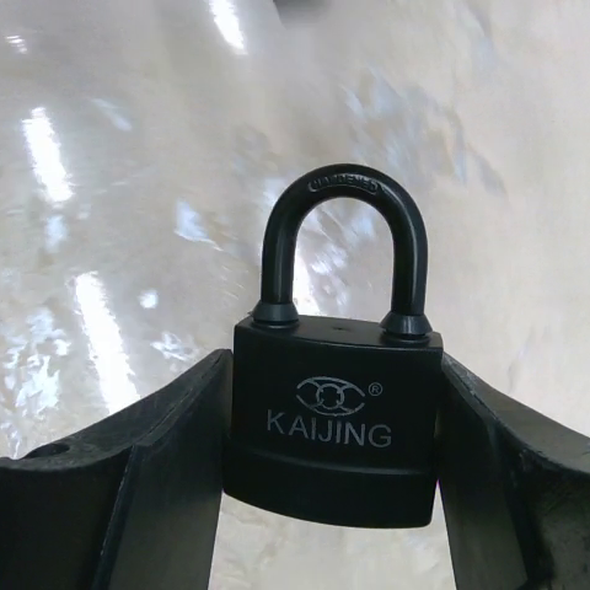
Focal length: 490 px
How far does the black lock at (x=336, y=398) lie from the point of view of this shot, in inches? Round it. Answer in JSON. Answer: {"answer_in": 4}
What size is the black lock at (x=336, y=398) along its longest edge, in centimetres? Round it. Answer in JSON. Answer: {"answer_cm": 9}
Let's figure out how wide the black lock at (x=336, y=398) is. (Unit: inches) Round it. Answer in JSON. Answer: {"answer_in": 2}
